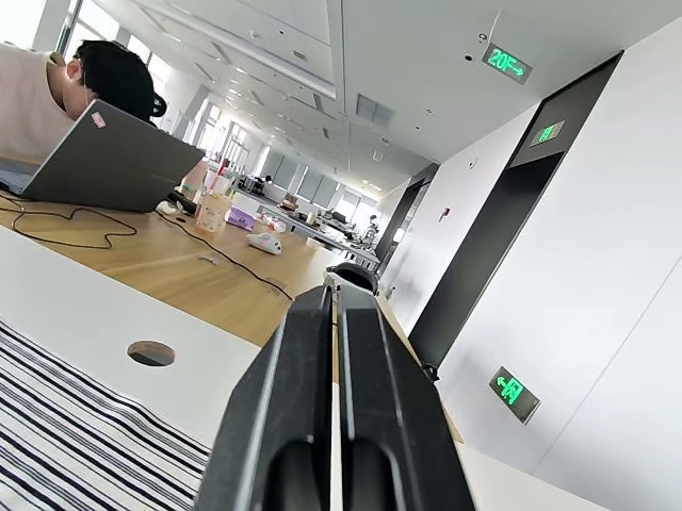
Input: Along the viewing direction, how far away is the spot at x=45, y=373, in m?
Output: 0.275
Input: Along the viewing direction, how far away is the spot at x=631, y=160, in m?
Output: 1.441
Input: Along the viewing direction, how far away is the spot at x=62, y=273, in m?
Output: 0.425
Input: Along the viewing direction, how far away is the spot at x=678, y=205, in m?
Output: 1.149
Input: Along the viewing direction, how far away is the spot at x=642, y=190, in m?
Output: 1.327
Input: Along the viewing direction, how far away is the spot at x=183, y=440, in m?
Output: 0.279
